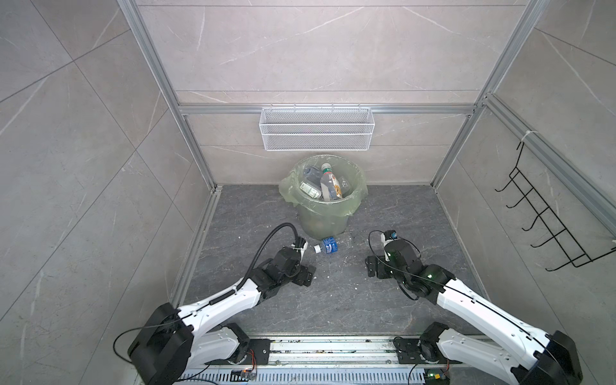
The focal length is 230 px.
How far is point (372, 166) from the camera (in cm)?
117.9
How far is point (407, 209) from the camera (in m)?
1.135
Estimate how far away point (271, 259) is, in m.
0.663
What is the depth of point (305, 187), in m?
0.915
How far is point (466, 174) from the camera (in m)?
1.041
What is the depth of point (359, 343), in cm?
78.0
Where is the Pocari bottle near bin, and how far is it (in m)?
(330, 245), 0.938 m
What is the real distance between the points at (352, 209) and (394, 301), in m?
0.369
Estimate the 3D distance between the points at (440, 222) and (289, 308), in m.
0.777
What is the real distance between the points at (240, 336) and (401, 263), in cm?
48.6
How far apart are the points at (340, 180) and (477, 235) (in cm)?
62.8
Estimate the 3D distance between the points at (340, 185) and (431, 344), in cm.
58.1
